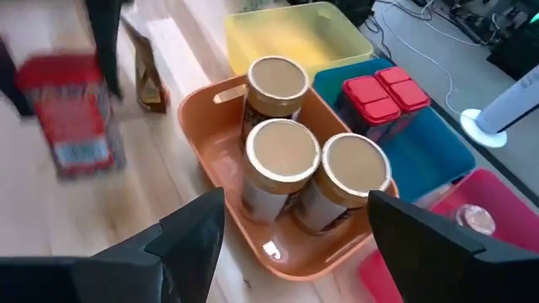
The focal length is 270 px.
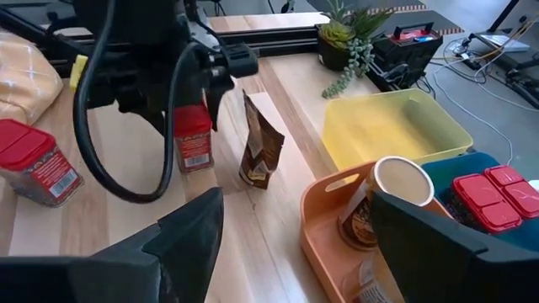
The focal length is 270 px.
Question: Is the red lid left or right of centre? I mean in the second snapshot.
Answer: Left

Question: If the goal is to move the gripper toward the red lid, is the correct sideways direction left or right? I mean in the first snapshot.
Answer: Right

